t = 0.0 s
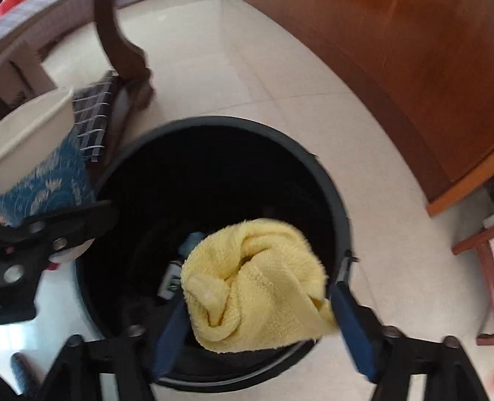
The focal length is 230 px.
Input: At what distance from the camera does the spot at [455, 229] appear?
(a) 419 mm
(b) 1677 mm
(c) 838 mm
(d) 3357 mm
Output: (a)
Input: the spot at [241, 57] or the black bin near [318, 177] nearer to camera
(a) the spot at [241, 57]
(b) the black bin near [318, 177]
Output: (b)
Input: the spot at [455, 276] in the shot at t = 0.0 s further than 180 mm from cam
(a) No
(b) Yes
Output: (b)
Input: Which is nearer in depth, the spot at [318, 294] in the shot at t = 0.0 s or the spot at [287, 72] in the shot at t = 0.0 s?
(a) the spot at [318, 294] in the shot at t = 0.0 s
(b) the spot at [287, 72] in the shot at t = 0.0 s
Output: (a)
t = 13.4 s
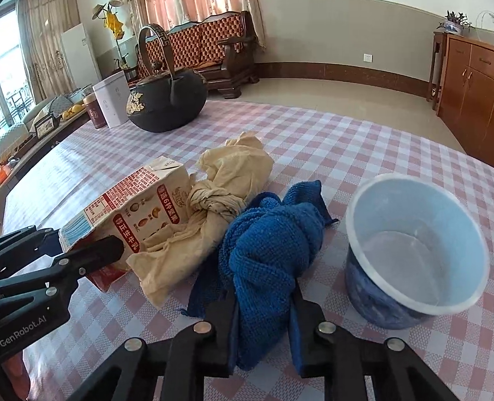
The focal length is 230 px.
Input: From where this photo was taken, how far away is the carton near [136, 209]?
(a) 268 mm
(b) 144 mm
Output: (b)
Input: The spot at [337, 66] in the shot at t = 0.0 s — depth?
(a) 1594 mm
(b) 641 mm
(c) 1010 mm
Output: (b)
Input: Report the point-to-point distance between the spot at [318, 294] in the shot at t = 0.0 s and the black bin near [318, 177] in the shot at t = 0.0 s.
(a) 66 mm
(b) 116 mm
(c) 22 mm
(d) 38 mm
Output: (b)
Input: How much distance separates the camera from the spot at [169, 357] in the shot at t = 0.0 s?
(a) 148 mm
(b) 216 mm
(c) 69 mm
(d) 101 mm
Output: (c)
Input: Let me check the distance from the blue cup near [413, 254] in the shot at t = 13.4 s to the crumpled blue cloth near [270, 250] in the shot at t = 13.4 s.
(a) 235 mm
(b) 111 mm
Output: (b)
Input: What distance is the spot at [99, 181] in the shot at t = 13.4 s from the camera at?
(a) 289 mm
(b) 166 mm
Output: (a)
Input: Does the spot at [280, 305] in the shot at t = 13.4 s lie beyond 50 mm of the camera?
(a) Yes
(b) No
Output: (a)
